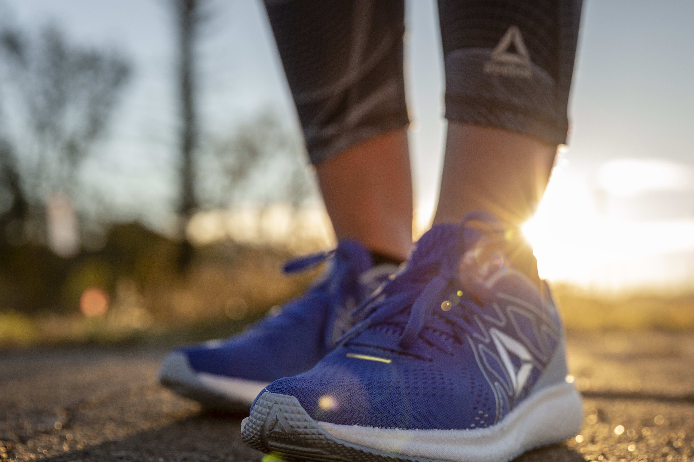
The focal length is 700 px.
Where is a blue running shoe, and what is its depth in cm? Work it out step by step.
Pixel: (431, 372)
Edges: (250, 445), (557, 317)
Apparent span = √((557 - 250)² + (445 - 317)²) = 333 px
Actual span ≈ 19.5 cm
Depth = focal length × actual span / apparent span = 700 × 19.5 / 333 = 41.0 cm
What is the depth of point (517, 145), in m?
0.464
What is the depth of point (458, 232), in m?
0.445
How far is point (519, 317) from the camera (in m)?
0.460
